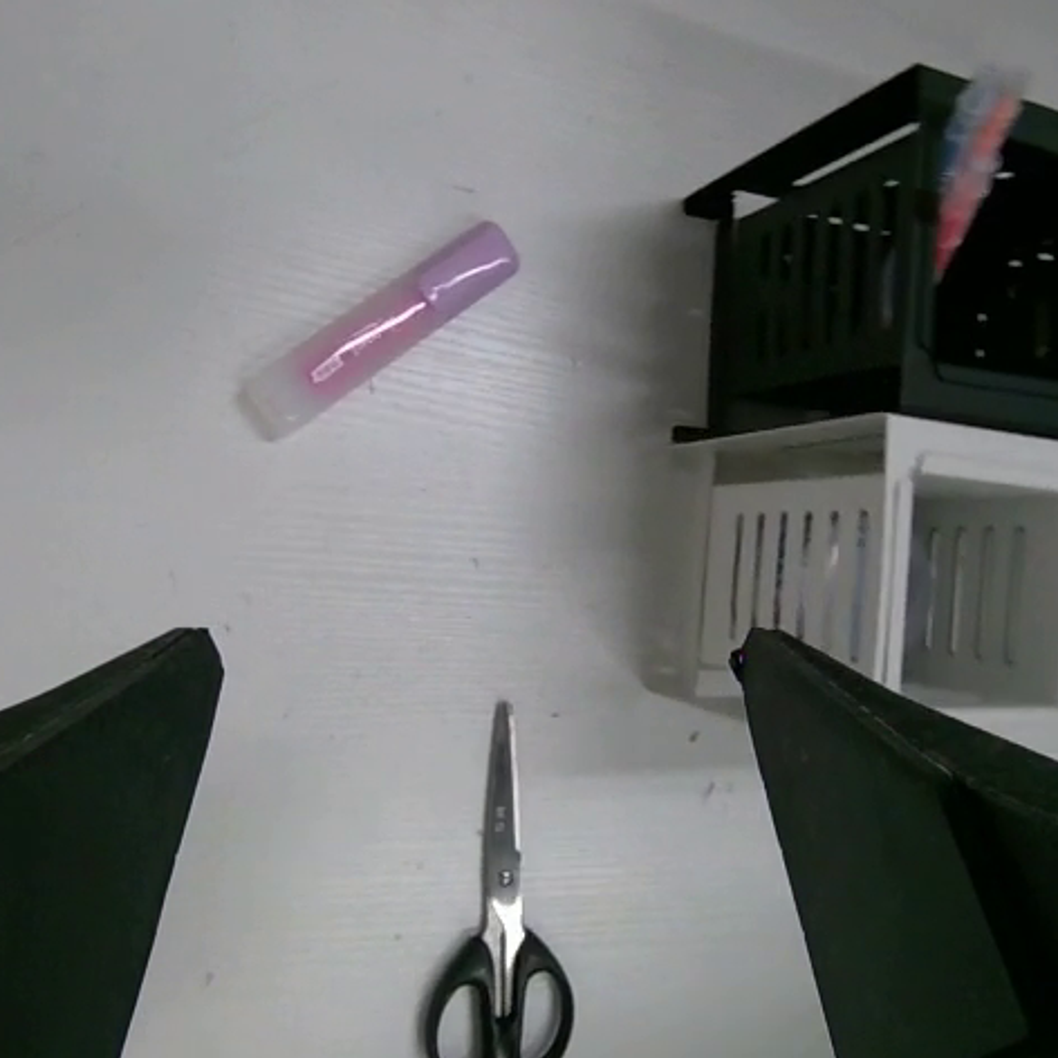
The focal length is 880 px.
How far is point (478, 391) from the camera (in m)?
0.35
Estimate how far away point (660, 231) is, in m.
0.38
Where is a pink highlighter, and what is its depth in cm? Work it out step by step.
Position in the image: (355, 348)
Opposite edges: (259, 414), (508, 243)
Size in the image = √((508 − 259)² + (414 − 243)²) = 302 px
Real size ≈ 11.5 cm
Depth = focal length × real size ÷ size in the image = 880 × 11.5 ÷ 302 = 33.5 cm
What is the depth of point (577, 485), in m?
0.37
